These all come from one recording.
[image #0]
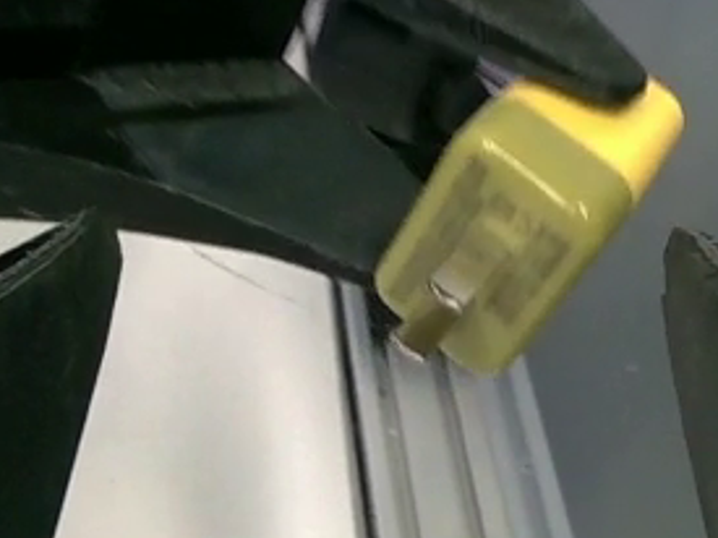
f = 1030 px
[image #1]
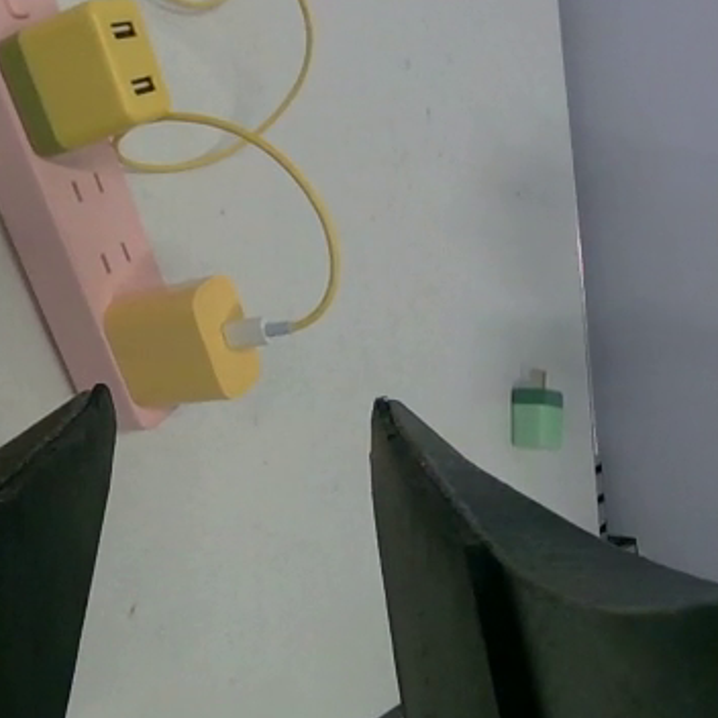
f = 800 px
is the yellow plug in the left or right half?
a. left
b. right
a.
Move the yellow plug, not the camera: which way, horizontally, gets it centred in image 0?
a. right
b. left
b.
